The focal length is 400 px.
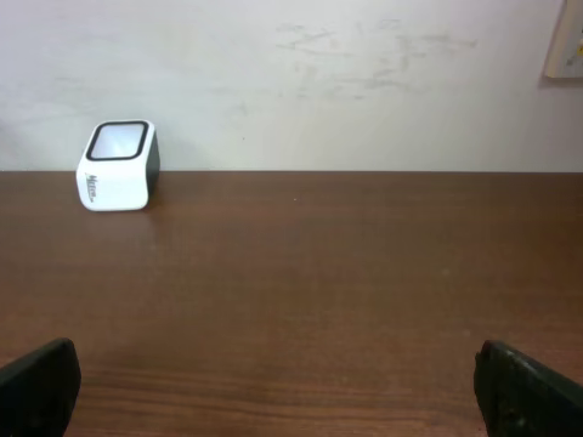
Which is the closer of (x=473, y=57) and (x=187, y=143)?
(x=473, y=57)

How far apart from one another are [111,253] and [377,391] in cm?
31.4

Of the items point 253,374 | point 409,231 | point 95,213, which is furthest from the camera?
point 95,213

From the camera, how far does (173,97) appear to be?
1.901 ft

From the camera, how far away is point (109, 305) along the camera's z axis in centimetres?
35.9

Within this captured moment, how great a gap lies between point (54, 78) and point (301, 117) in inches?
14.73

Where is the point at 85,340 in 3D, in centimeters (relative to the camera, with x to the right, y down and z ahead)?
(-17.2, 10.2, 32.0)

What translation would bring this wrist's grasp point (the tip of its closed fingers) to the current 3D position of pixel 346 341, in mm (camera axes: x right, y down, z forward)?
(50, 66, 229)

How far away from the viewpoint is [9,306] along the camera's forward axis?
1.162 feet

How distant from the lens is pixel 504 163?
0.624 m

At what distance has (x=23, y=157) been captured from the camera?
62.9 cm

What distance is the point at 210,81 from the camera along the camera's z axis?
0.568 metres

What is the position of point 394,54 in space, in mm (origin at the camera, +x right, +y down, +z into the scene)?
(140, -226, 546)

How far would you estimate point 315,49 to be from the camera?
544 millimetres

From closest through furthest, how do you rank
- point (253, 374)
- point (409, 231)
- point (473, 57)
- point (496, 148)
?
1. point (253, 374)
2. point (409, 231)
3. point (473, 57)
4. point (496, 148)

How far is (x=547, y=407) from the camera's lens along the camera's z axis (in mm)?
72

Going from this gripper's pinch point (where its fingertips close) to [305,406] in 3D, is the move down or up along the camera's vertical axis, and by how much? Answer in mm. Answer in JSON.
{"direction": "down", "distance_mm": 95}

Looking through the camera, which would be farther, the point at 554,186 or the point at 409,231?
the point at 554,186

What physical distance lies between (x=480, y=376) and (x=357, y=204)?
44.2 centimetres

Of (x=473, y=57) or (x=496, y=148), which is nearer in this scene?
(x=473, y=57)

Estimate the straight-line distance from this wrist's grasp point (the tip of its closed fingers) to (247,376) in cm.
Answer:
21.7

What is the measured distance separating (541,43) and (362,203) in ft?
1.050

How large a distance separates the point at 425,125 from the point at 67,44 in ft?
1.751

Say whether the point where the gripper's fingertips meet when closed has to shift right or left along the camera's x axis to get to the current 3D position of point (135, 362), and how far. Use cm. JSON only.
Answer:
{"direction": "left", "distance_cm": 11.7}

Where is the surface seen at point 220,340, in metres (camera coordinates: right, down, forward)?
(-0.059, 0.101, 0.323)

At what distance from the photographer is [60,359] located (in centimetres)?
8.6

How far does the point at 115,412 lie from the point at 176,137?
1.431 feet
